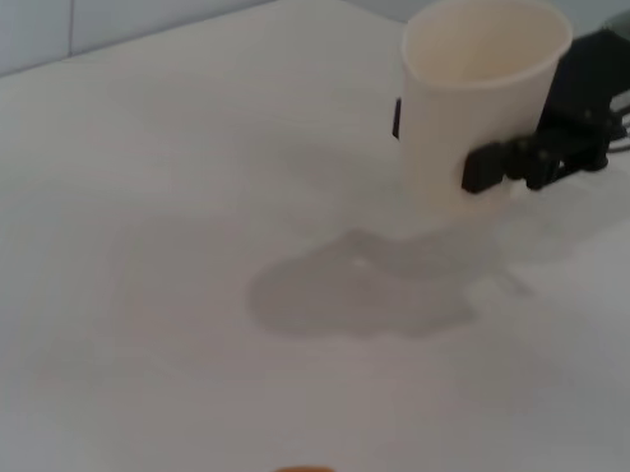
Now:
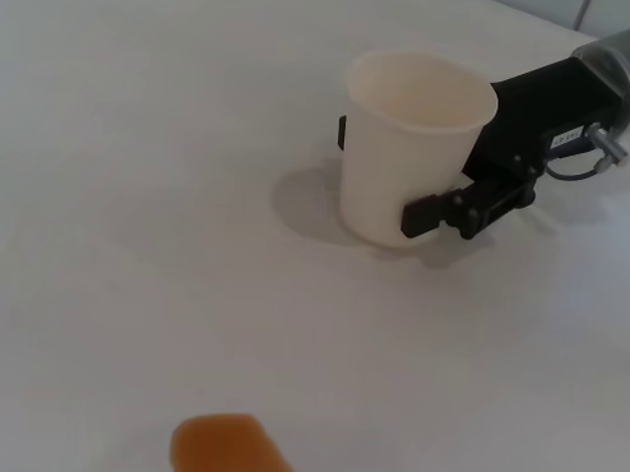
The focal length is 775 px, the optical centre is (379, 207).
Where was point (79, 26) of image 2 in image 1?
[169, 107]
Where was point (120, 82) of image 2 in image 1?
[206, 159]
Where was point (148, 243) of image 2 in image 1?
[235, 307]
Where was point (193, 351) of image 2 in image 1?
[276, 407]
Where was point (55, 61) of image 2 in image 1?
[150, 141]
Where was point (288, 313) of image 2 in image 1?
[360, 374]
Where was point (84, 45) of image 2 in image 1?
[174, 125]
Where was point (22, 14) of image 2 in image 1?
[120, 98]
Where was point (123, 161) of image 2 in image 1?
[210, 232]
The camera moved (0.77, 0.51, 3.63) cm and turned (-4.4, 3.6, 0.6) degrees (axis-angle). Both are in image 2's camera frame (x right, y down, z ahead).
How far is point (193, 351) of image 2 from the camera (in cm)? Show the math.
Match in image 1: (276, 407)
Lens distortion: small
Corrected for the turn = (276, 407) rotated by (4.4, -3.6, -0.6) degrees = (230, 348)
Shift in x = 230 - 193 = 37 px
Pixels from centre = 230 - 379 = -149 px
Depth = (focal length * move right - pixels from centre * move ahead) / shift = (775 * 0.77 - (-149) * 3.63) / 37 = (596.75 - (-540.87)) / 37 = 1137.62 / 37 = 30.7 cm
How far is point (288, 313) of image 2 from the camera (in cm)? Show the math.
Match in image 1: (360, 374)
Lens distortion: small
Corrected for the turn = (360, 374) rotated by (4.4, -3.6, -0.6) degrees = (313, 314)
Shift in x = 313 - 288 = 25 px
Pixels from centre = 313 - 379 = -66 px
Depth = (focal length * move right - pixels from centre * move ahead) / shift = (775 * 0.77 - (-66) * 3.63) / 25 = (596.75 - (-239.58)) / 25 = 836.33 / 25 = 33.5 cm
